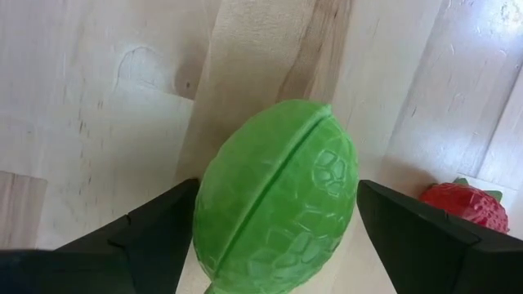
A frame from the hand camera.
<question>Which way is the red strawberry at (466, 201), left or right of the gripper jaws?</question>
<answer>From what I can see, right.</answer>
